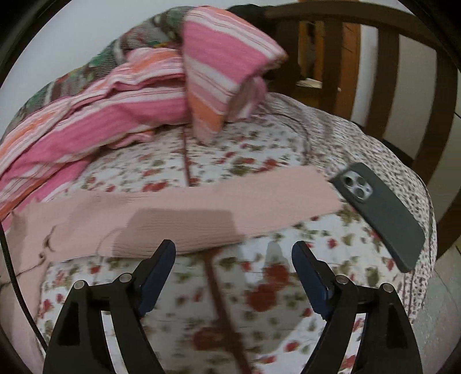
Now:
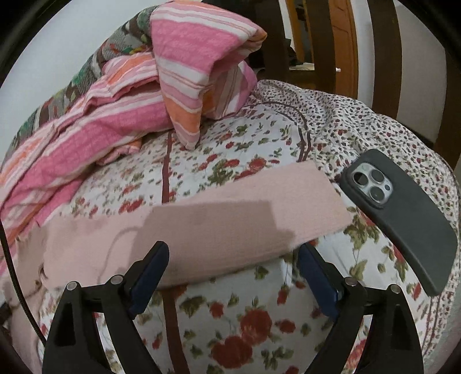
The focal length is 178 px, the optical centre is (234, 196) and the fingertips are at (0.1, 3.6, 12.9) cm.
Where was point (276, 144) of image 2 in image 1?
[284, 150]
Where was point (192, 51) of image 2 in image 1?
[226, 61]
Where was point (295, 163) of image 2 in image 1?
[300, 166]
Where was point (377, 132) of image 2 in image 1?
[364, 149]
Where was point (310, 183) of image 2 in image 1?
[312, 180]
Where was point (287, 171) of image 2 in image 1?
[294, 171]
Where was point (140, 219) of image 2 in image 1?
[169, 199]
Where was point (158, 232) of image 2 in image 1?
[189, 211]
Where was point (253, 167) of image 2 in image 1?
[267, 165]
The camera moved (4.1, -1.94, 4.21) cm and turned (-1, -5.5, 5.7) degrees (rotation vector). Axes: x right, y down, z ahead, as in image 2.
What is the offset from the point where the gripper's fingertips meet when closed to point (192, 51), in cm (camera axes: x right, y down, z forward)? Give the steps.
Match in image 1: (226, 61)
Lens distortion: too large to triangulate
Depth by eye ~ 16.0 cm
Right of the camera ~ -5.2 cm
Down from the camera ~ -17.8 cm
Offset = (right, down, depth) - fingertips = (-5.2, -17.8, 16.0) - (0.1, 3.6, 12.9) = (-5.3, -21.4, 3.1) cm
Between the fingers? no
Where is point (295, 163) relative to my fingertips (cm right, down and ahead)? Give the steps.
Match in image 1: (300, 166)
Lens distortion: too large to triangulate
Depth by eye ~ 16.0 cm
Right of the camera ~ 5.9 cm
Down from the camera ~ -3.1 cm
Offset = (right, down, depth) - fingertips = (5.9, -3.1, 16.0) - (0.1, 3.6, 12.9) = (5.8, -6.7, 3.1) cm
Between the fingers? no
